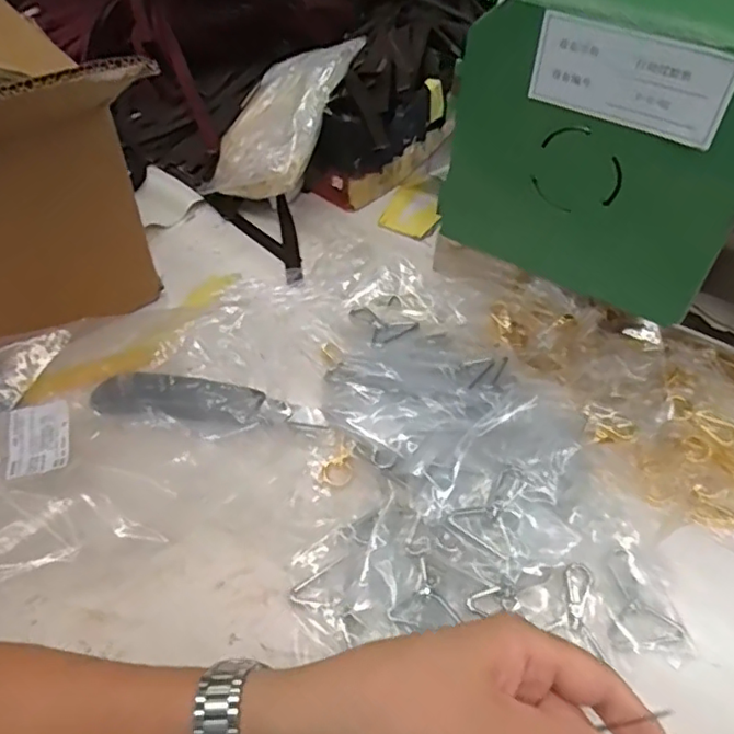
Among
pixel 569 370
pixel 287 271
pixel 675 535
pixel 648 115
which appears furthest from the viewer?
pixel 287 271

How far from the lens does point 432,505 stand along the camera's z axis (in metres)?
0.426

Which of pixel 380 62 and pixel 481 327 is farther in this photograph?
pixel 380 62

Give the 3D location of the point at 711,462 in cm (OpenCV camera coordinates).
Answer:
(25.4, 7.1, 48.0)

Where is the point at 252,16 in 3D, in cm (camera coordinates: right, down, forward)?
(-13.0, -39.8, 74.0)

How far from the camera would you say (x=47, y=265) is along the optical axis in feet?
1.770

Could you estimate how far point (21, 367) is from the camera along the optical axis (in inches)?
17.37

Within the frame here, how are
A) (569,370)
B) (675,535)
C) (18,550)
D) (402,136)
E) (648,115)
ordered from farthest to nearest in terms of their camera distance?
1. (402,136)
2. (569,370)
3. (675,535)
4. (18,550)
5. (648,115)

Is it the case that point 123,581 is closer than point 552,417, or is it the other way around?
point 123,581

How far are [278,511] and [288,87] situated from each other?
1.425 feet

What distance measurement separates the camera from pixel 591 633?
1.344 feet

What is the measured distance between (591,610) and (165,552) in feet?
0.923

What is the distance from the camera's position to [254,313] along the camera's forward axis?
587 millimetres

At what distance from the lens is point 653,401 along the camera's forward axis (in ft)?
1.651

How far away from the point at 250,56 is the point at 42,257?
371 millimetres

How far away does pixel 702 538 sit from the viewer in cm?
45.4

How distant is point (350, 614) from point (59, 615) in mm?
184

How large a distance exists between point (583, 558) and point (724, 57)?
30.4 centimetres

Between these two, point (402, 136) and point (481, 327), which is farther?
point (402, 136)

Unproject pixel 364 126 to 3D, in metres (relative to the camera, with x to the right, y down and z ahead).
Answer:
(-0.003, -0.231, 0.624)

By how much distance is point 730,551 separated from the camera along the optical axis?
1.469 feet

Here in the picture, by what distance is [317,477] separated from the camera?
0.476 m

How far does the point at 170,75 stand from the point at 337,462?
21.19 inches
